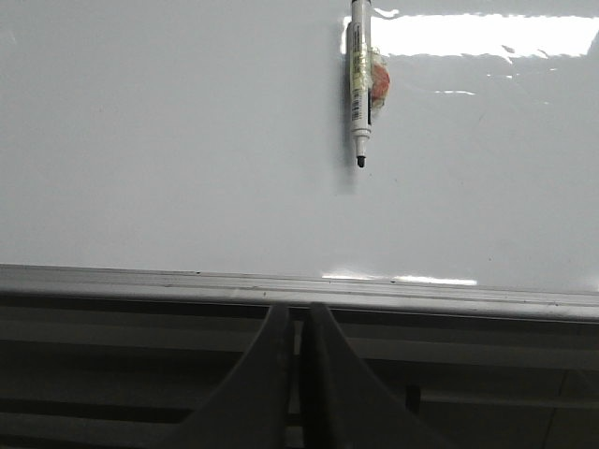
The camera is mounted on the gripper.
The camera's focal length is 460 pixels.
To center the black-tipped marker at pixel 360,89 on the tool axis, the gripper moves 4.7 cm to the right and 3.4 cm up.
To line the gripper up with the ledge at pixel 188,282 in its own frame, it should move 7.4 cm to the left and 8.9 cm down.
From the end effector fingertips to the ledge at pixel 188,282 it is 21.8 cm.
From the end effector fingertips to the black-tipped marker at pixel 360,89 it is 24.9 cm.
